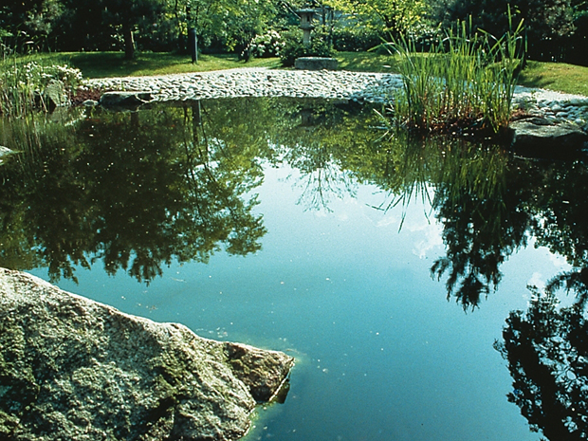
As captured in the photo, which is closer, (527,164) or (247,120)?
(527,164)

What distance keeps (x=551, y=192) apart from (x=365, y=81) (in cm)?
926

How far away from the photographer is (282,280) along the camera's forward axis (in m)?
4.07

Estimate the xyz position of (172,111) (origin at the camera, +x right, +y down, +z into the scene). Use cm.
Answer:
(-252, -226, 1151)

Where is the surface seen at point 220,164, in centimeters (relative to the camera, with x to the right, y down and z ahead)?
(-97, -74, 737)

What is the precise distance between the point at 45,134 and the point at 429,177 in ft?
20.1

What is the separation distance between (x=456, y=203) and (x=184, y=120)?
6123mm

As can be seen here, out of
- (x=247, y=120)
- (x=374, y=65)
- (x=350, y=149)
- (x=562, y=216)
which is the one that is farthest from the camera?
(x=374, y=65)

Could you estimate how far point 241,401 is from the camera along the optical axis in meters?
2.65

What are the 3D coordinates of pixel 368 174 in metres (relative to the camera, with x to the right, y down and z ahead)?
(0.94, -0.58, 7.03)

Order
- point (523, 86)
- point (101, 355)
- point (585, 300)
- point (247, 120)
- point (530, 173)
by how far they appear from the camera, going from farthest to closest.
point (523, 86)
point (247, 120)
point (530, 173)
point (585, 300)
point (101, 355)

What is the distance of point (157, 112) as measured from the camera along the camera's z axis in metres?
11.4

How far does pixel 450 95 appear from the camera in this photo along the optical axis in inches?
351

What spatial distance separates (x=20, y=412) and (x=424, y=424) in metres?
1.77

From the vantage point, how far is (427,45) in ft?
62.5

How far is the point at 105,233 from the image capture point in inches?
191

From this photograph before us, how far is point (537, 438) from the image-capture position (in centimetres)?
256

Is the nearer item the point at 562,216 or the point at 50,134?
the point at 562,216

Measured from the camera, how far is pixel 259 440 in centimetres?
249

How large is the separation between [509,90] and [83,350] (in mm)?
7733

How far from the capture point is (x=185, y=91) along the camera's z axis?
13.9 meters

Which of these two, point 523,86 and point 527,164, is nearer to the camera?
point 527,164

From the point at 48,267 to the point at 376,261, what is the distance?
2505 millimetres
